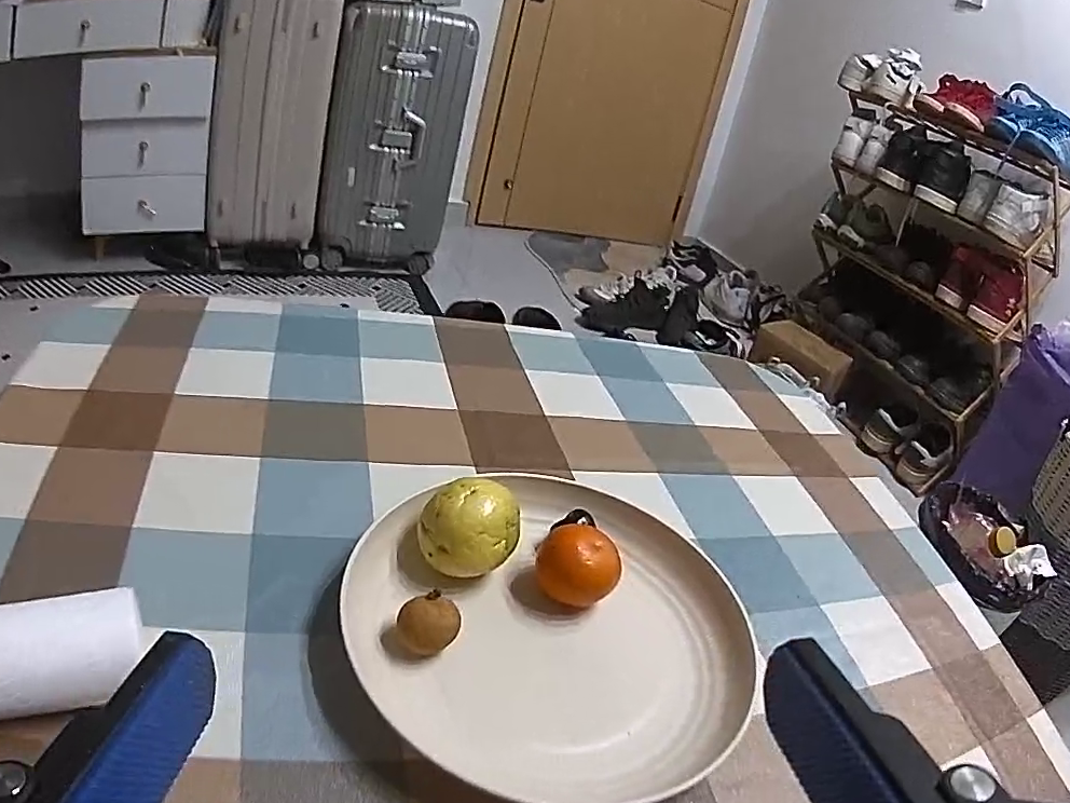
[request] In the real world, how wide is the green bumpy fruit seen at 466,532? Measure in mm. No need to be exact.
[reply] 57
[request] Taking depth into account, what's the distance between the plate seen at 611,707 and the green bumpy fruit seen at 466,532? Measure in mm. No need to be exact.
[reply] 122
